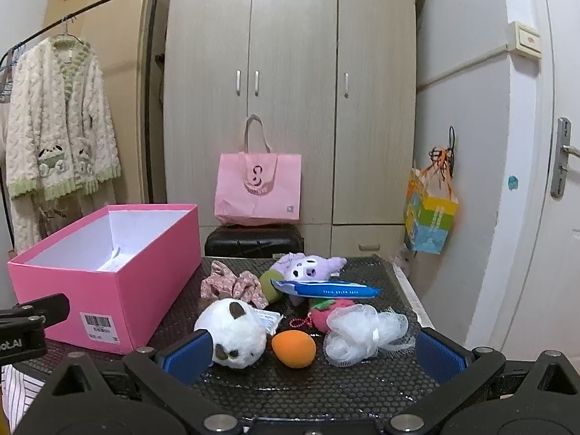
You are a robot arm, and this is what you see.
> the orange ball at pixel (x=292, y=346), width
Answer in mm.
~45 mm
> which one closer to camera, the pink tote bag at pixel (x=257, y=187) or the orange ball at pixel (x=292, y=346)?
the orange ball
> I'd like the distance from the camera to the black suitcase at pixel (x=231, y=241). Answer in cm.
~109.1 cm
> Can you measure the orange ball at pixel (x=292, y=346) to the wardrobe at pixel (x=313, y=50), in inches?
~46.1 in
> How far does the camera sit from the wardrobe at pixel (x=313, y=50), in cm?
~104.4 cm
